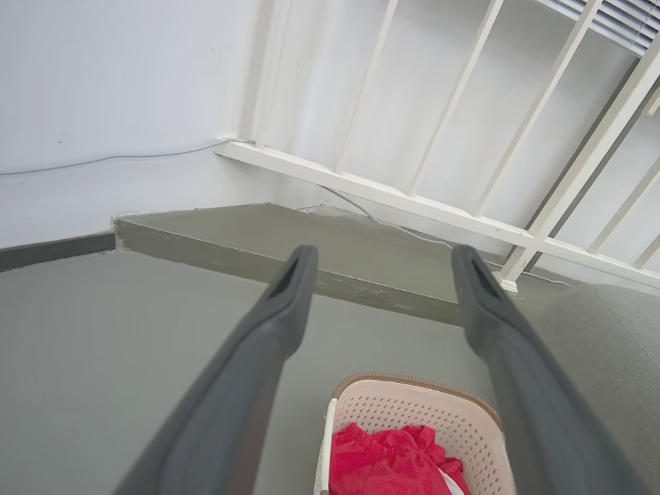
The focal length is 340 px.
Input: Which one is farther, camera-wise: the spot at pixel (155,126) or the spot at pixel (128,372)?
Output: The spot at pixel (155,126).
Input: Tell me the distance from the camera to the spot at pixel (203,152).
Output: 76.1 cm.
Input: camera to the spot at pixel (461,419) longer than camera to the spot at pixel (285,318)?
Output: Yes.
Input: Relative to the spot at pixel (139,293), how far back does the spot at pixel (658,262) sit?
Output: 21.5 cm.
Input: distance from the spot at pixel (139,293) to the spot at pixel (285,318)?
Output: 71.8 cm.
